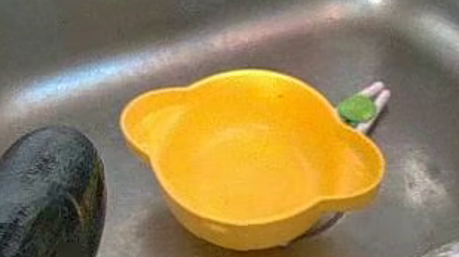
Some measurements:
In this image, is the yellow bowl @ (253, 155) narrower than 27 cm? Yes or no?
yes
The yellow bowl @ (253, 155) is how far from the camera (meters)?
0.342
